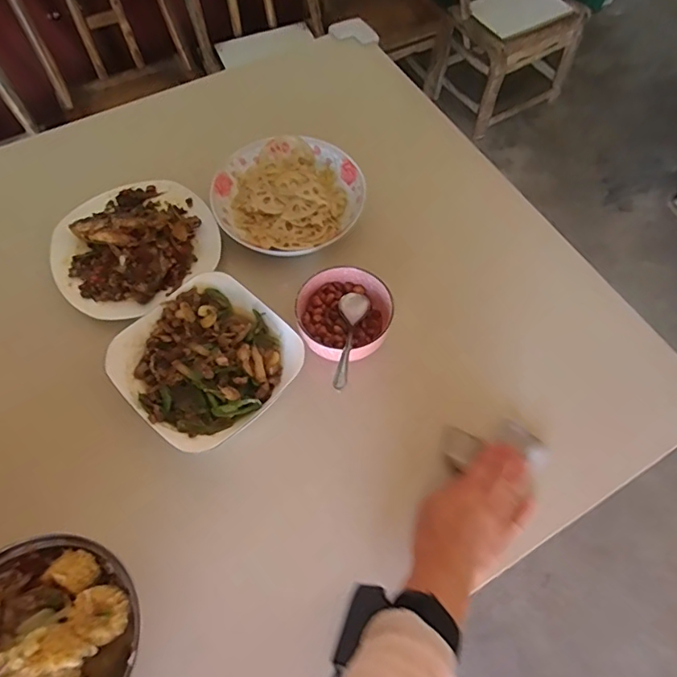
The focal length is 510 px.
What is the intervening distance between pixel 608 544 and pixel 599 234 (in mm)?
921

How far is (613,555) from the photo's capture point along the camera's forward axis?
1119mm

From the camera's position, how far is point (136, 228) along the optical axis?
1.990 ft

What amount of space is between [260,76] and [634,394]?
29.98 inches

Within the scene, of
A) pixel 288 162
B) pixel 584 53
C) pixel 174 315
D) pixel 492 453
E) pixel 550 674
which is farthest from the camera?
pixel 584 53

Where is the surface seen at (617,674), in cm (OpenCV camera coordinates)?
(56.9, 68.9, 102.4)

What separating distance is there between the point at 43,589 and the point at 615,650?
3.761 ft

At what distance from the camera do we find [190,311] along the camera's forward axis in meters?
0.583

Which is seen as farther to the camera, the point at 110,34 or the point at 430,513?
the point at 110,34

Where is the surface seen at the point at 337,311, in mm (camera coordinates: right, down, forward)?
(-1, -32, 593)

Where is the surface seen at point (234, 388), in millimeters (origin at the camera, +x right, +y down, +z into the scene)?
(-110, 53, 536)

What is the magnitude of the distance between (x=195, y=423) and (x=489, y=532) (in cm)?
30.5

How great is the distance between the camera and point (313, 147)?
2.269ft

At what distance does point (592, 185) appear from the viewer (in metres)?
1.662

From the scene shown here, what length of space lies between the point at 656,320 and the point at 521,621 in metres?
0.874

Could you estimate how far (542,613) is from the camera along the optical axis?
1071mm

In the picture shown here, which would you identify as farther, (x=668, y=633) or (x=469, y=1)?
(x=469, y=1)

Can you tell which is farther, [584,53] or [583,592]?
[584,53]

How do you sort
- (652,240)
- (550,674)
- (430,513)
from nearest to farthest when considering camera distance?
(430,513) → (550,674) → (652,240)

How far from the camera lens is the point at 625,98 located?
1.827 metres

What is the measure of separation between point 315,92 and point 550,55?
1.166m

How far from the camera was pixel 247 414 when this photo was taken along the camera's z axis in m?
0.528

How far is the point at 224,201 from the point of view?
2.180 feet
